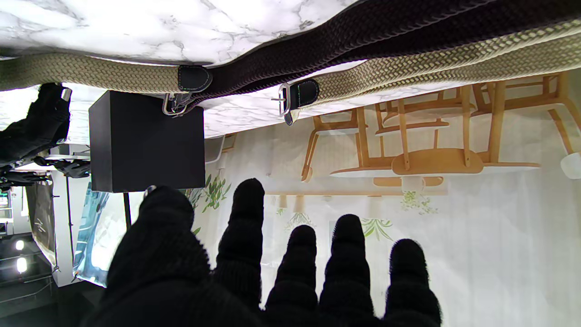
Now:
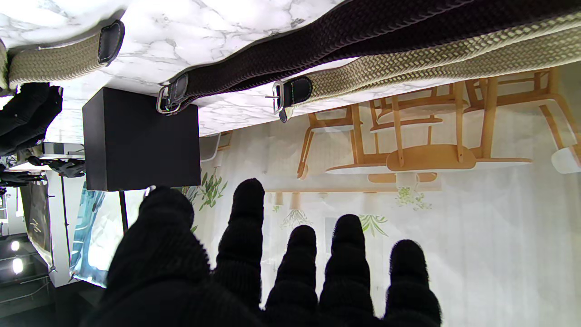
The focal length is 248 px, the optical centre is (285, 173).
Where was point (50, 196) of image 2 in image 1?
[54, 196]
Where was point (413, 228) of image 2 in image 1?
[418, 232]
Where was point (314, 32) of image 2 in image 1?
[323, 34]
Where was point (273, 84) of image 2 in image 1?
[279, 87]
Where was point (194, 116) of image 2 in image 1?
[199, 118]
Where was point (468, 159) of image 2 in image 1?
[475, 163]
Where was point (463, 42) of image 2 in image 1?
[474, 45]
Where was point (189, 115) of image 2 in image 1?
[194, 117]
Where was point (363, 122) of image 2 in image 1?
[368, 125]
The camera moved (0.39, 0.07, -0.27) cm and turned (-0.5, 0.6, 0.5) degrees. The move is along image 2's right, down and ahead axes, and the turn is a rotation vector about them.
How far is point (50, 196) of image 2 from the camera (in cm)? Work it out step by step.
Same point in image 1: (54, 196)
Lens distortion: small
With the camera's turn undone = (54, 196) rotated by (0.5, -0.6, -0.5) degrees = (49, 196)
Disparity in x = 49 - 50 = -1 px, too small to triangulate
Estimated depth: about 233.9 cm
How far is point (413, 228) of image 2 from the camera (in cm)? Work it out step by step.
Same point in image 1: (418, 232)
Lens distortion: small
With the camera's turn undone = (418, 232) rotated by (0.5, -0.6, -0.5) degrees = (415, 228)
Disparity in x = 415 - 413 = 2 px, too small to triangulate
Estimated depth: about 56.3 cm
